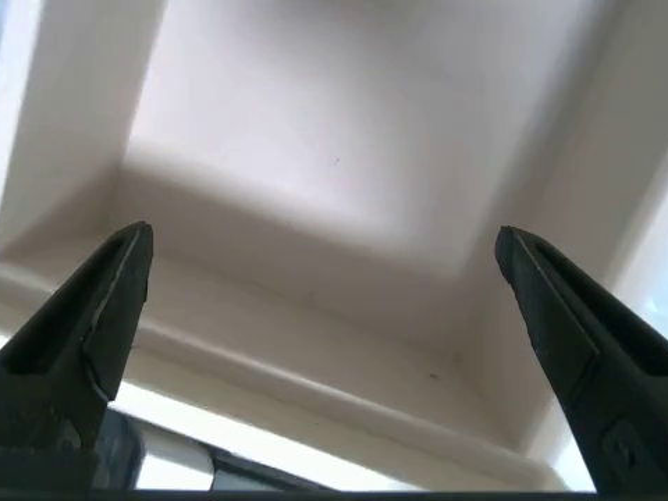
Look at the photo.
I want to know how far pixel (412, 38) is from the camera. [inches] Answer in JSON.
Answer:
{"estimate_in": 13.0}
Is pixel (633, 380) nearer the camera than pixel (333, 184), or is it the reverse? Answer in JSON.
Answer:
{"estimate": "pixel (633, 380)"}
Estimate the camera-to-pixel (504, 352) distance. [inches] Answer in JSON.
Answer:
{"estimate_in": 12.3}
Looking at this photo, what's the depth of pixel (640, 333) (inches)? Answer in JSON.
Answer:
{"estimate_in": 3.5}
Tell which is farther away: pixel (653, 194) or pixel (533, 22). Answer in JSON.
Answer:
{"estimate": "pixel (533, 22)"}
